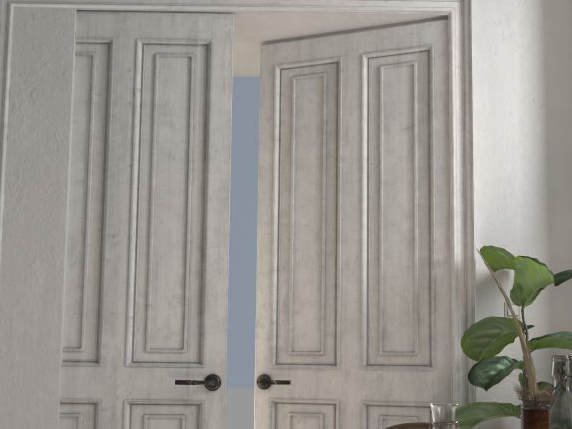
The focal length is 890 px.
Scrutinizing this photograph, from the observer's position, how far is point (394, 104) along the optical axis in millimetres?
4554

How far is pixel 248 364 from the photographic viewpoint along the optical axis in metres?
45.4

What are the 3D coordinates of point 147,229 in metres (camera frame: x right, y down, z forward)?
(-0.67, 0.07, 4.35)

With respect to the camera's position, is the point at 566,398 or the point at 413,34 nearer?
the point at 566,398

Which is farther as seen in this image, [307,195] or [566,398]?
[307,195]

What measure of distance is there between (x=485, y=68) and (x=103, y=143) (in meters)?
1.92

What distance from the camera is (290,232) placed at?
4.66 metres

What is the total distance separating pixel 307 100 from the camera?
15.6 feet

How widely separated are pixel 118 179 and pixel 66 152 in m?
0.29

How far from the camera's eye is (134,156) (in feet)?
14.4

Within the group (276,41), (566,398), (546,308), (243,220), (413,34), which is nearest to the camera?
(566,398)

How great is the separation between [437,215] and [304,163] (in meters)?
0.79

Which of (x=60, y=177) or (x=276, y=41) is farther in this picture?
(x=276, y=41)

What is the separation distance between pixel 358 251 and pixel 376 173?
405 mm

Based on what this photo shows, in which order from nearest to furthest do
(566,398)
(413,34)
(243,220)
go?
(566,398) → (413,34) → (243,220)

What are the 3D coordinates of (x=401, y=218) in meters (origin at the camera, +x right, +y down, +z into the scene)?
(0.58, 0.02, 4.44)

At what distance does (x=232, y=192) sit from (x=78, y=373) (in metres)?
41.1

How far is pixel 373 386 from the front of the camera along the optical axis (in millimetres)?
4331

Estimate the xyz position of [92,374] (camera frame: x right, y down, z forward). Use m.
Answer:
(-0.92, 0.76, 4.21)

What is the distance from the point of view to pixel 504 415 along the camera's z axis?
12.5ft

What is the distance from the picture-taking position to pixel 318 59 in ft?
15.5

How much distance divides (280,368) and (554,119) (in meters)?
1.85

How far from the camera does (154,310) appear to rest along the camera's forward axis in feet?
14.0
